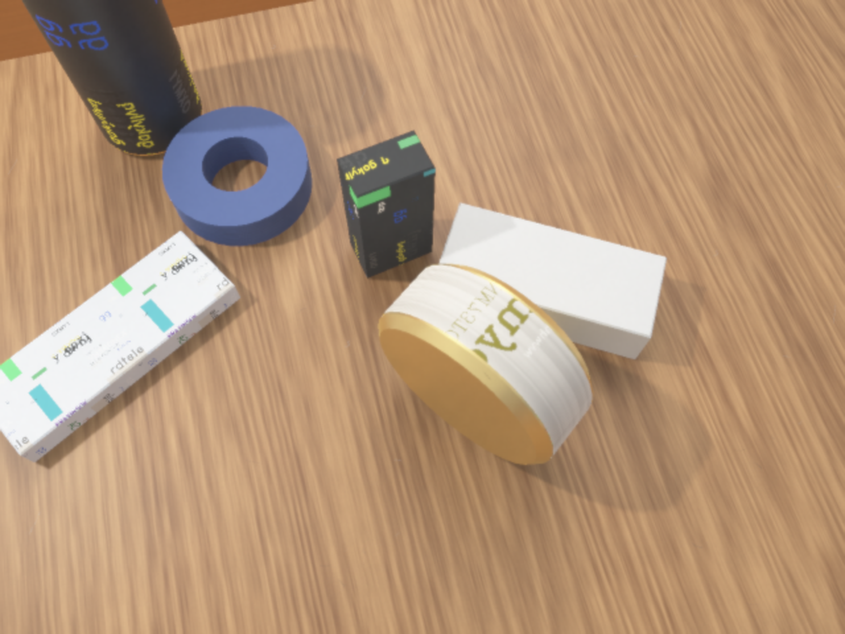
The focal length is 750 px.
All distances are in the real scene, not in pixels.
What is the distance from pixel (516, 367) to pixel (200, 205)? 18.3 cm
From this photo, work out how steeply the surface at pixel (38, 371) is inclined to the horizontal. 0 deg
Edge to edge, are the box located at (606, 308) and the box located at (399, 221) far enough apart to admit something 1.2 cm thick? Nope
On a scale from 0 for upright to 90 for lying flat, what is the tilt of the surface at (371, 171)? 90 deg
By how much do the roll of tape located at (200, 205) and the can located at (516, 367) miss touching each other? 8.4 cm
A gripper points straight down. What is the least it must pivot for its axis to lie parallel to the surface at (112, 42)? 0 deg
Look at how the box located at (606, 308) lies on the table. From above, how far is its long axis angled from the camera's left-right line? 17 deg
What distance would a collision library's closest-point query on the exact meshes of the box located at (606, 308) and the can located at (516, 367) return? 1.0 cm
